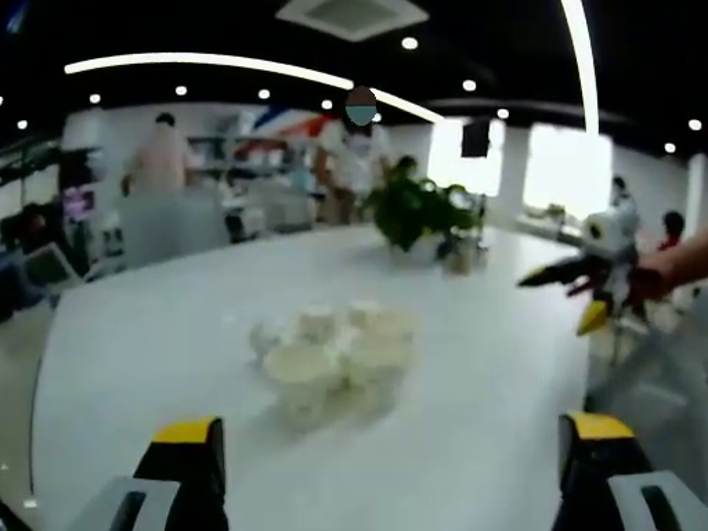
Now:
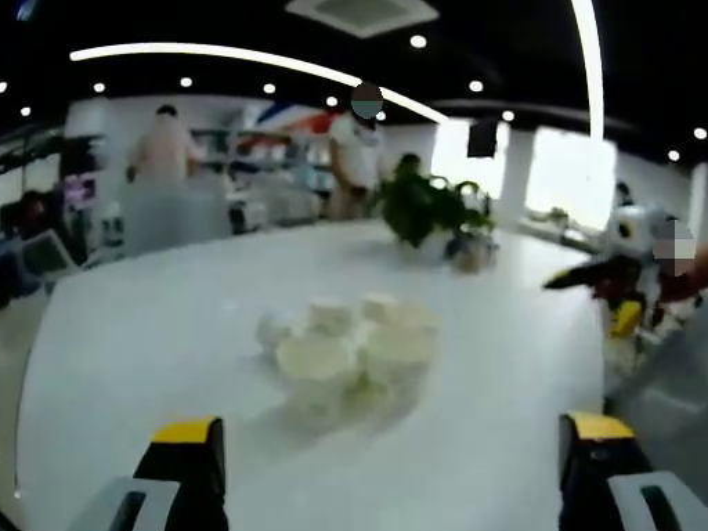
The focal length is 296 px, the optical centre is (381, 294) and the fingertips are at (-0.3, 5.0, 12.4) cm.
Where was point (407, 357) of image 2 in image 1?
[382, 362]
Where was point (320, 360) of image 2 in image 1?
[305, 367]
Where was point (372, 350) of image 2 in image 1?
[354, 356]
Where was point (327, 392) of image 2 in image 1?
[312, 393]
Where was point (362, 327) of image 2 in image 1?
[346, 334]
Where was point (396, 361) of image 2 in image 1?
[374, 367]
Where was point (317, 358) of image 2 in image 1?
[301, 365]
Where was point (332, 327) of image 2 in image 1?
[320, 333]
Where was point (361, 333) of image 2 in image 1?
[343, 340]
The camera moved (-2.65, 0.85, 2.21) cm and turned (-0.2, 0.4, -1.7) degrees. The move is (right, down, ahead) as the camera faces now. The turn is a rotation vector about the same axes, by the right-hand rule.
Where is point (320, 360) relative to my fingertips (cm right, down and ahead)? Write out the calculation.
Match in image 1: (305, 367)
Lens distortion: too large to triangulate
Estimated depth ≈ 26.9 cm
Right of the camera ≈ -5.7 cm
Down from the camera ≈ 6.3 cm
From the fingertips = (right, down, depth) - fingertips = (-5.7, 6.3, 26.9) - (-0.3, 5.0, 12.4) = (-5.4, 1.3, 14.5) cm
If I closed now, would that point be between the fingertips? no
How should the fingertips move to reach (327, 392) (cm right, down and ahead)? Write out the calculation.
Match in image 1: (312, 393)
Lens distortion: too large to triangulate
Estimated depth ≈ 25.2 cm
Right of the camera ≈ -4.9 cm
Down from the camera ≈ 8.8 cm
From the fingertips = (right, down, depth) - fingertips = (-4.9, 8.8, 25.2) - (-0.3, 5.0, 12.4) = (-4.6, 3.8, 12.8) cm
If I closed now, would that point be between the fingertips? no
